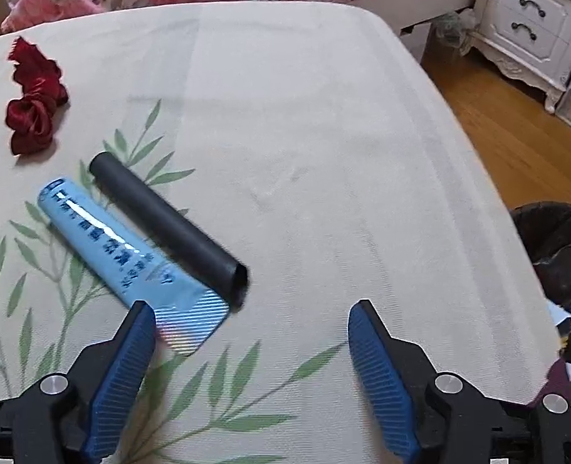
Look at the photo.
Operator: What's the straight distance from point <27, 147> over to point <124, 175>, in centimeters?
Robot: 6.8
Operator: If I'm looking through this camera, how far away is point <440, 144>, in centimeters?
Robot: 18.4
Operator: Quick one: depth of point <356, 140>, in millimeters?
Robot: 181
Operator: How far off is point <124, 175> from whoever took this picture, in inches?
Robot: 5.8
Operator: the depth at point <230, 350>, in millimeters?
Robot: 120
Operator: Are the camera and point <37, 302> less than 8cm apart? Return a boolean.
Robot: False
